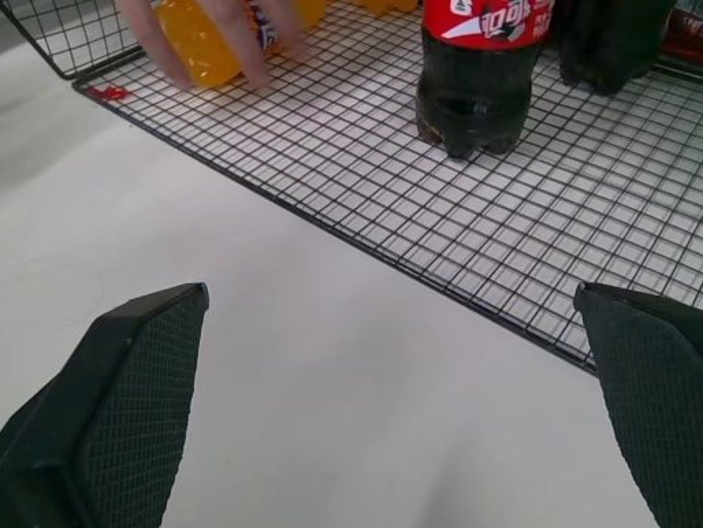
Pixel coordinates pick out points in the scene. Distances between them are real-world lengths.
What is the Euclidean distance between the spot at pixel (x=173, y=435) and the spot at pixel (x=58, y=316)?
Approximately 171 mm.
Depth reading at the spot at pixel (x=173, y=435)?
Approximately 81 mm.
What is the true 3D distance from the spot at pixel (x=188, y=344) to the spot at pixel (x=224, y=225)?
Approximately 181 mm.
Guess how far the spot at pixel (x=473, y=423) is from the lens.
Approximately 193 mm.
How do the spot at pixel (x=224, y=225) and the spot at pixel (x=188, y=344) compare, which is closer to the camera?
The spot at pixel (x=188, y=344).
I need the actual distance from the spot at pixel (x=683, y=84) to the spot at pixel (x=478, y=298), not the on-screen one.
Approximately 245 mm.
